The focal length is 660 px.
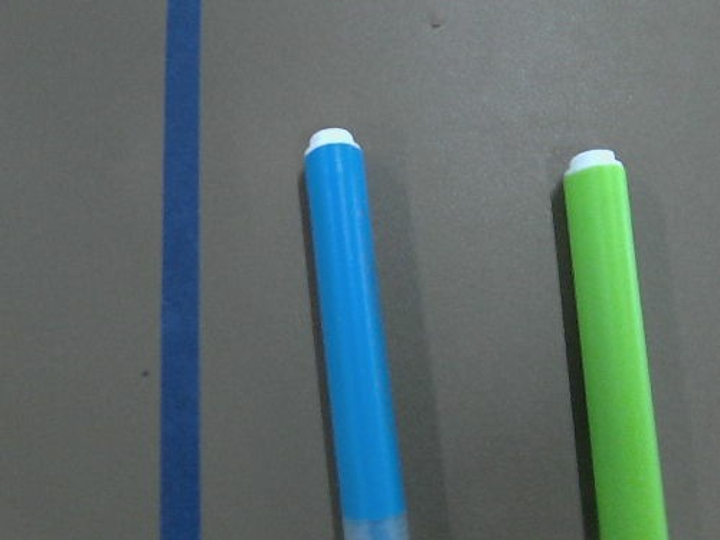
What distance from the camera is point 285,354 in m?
0.17

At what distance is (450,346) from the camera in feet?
0.57

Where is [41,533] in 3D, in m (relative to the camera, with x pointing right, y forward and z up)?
(-0.079, 0.163, -0.065)

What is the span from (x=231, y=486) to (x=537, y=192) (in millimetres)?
111

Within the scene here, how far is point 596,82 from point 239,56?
10.2 centimetres

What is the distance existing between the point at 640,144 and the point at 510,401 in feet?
0.26

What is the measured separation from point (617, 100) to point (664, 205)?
0.107 ft

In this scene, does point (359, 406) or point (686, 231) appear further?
point (686, 231)

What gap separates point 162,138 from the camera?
185 millimetres

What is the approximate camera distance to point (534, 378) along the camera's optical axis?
0.562 ft

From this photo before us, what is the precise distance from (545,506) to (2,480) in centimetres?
13.5

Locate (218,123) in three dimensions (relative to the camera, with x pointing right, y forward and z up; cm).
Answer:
(-4.0, 18.6, 4.1)

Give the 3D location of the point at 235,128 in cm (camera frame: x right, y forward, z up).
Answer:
(-3.5, 18.6, 4.0)

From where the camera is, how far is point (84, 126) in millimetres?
186

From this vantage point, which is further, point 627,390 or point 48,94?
point 48,94

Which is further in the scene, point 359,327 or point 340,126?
point 340,126

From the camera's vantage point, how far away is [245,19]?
19.3 cm

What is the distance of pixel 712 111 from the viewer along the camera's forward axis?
0.19 metres

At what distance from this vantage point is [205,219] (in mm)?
180

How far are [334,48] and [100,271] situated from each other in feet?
0.30

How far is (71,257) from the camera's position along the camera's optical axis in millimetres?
178
